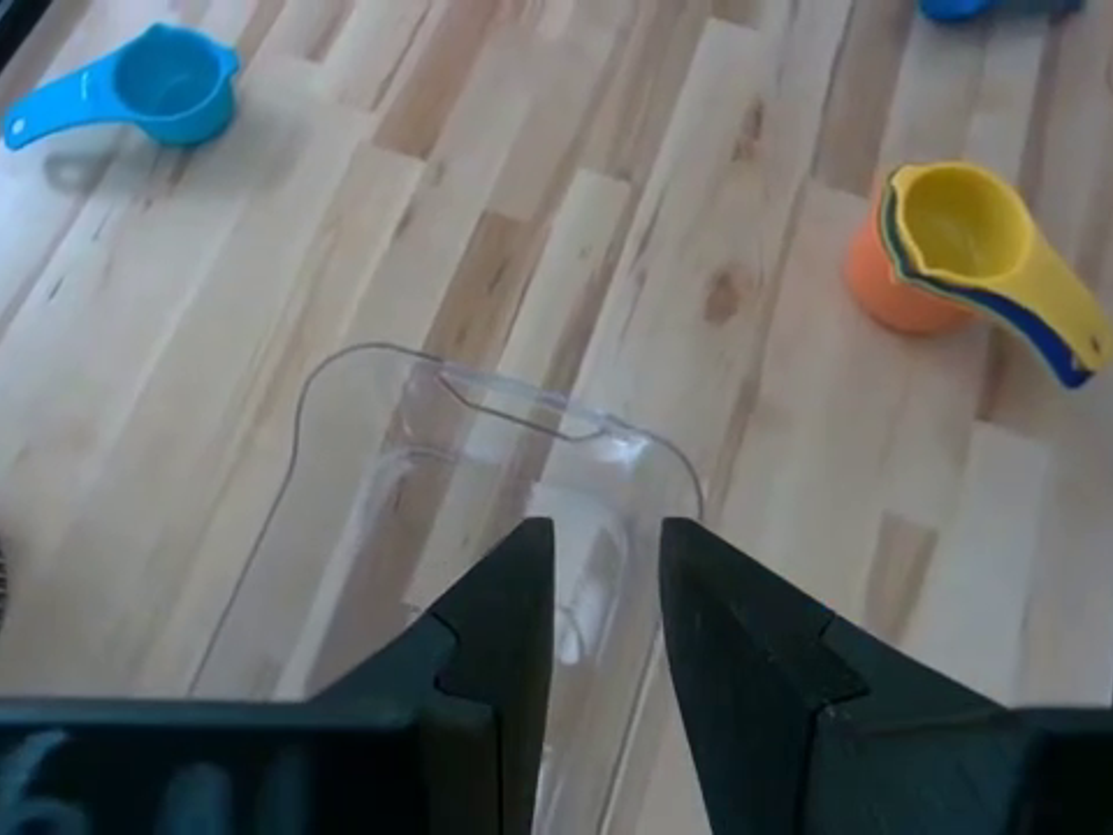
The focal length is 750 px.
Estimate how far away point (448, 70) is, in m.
0.483
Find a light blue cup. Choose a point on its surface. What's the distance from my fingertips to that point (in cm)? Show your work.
Where the fingertips would meet: at (616, 555), depth ≈ 11.0 cm
Light blue cup: at (158, 84), depth ≈ 44.7 cm
Ahead = object depth - fingertip depth = 44.7 - 11.0 = 33.7 cm
Right of the fingertips ≈ -24.3 cm
Down from the fingertips ≈ -22.3 cm
Distance = √(ahead² + right² + down²) = √(33.7² + (-24.3)² + (-22.3)²) = 47.2 cm
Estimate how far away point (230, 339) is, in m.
0.423
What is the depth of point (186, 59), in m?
0.446
